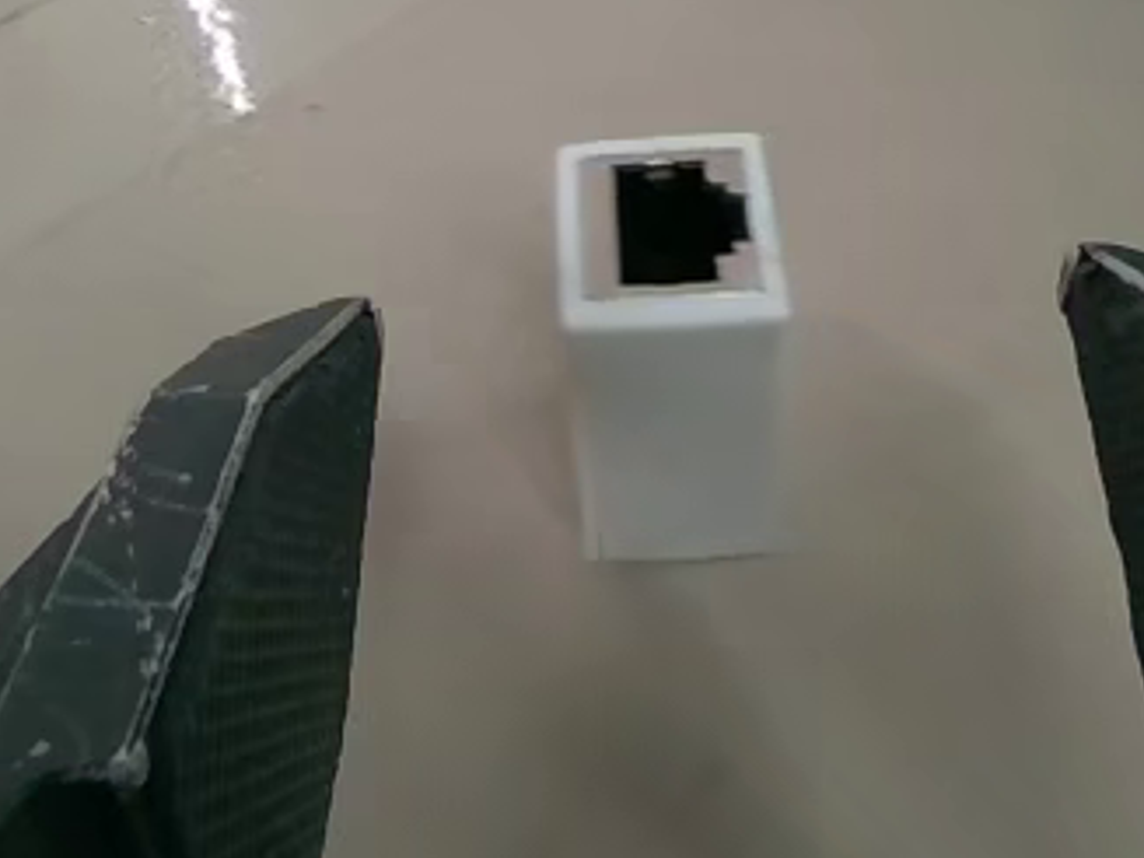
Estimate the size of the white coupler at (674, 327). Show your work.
True size: about 3.5 cm
Edges: (664, 139), (687, 559)
Size in the image = sqrt((687 - 664)^2 + (559 - 139)^2) = 421 px
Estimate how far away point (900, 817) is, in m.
0.099
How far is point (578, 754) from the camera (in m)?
0.105
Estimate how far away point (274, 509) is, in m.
0.076
